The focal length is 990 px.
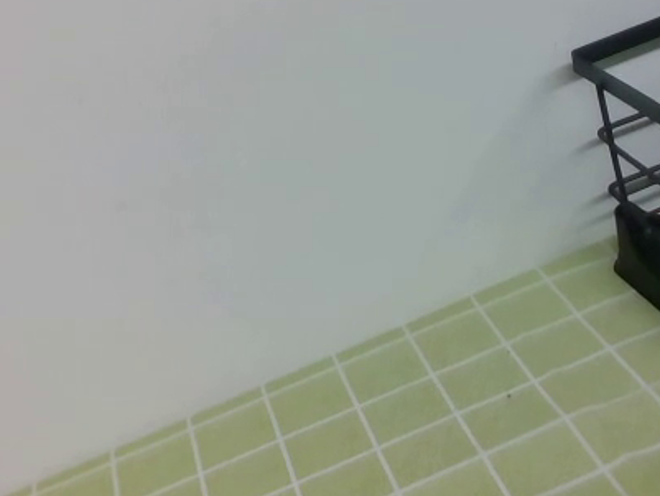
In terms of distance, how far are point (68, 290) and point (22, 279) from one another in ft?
0.08

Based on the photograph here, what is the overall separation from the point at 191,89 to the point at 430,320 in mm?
219

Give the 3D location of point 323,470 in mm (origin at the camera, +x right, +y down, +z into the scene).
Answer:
(-3, 121, 547)

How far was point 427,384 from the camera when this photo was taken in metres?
0.58

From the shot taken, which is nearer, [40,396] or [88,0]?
[88,0]

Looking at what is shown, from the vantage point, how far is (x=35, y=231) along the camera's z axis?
20.95 inches

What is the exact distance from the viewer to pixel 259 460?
571 mm

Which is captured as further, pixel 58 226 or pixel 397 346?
pixel 397 346

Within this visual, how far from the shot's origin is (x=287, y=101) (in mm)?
536

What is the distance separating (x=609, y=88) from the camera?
0.55 meters

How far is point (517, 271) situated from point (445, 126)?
4.85 inches

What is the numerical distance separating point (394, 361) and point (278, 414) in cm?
7.6

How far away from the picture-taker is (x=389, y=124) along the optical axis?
0.56 m

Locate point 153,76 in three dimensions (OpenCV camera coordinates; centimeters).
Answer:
(-8.9, -8.7, 50.8)

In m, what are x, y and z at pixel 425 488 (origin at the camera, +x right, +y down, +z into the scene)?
(0.049, 0.124, 0.513)

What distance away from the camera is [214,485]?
1.853 ft

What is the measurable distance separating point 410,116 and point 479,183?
0.07m

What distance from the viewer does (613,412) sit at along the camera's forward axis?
516 mm

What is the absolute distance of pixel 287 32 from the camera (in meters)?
0.52

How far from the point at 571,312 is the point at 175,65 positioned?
0.27m

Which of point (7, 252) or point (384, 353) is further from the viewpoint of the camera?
point (384, 353)
